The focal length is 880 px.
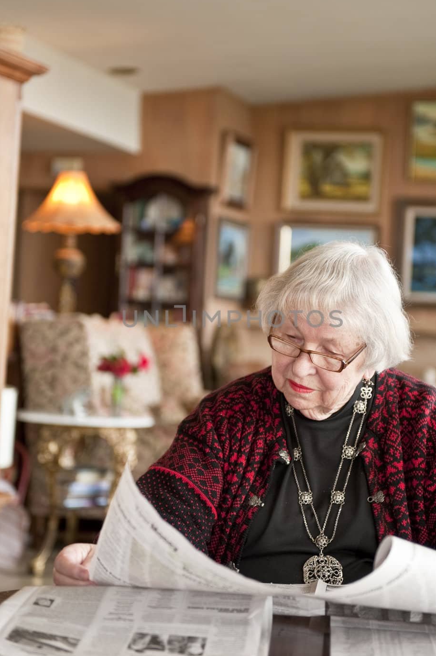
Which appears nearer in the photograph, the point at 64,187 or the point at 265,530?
the point at 265,530

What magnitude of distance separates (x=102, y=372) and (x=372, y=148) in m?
3.71

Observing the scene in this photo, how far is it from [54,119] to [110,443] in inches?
111

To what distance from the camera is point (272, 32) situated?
573 centimetres

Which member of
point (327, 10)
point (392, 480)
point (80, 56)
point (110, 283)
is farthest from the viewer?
point (110, 283)

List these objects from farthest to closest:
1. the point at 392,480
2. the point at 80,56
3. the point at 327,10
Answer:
the point at 80,56, the point at 327,10, the point at 392,480

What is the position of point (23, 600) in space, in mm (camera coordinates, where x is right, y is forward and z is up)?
(-244, 1108, -341)

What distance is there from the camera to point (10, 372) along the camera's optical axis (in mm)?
4872

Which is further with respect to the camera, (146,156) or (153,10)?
(146,156)

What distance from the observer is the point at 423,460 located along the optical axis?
4.88ft

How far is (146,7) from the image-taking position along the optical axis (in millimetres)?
5282

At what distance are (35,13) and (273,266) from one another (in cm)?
306

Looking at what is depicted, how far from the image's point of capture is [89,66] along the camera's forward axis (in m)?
6.47

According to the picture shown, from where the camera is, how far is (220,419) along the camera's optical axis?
1555 mm

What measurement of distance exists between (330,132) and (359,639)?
6679 mm

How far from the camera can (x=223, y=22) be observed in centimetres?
554

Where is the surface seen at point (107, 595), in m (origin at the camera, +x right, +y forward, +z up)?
(-0.14, 1.11, -0.34)

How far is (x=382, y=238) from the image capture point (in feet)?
24.0

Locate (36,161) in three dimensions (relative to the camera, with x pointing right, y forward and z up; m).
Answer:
(-1.52, 7.37, 1.40)

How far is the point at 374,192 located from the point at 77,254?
267 cm

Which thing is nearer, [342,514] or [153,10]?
[342,514]

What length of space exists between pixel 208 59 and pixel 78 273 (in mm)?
1823

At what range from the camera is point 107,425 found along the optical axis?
416 centimetres
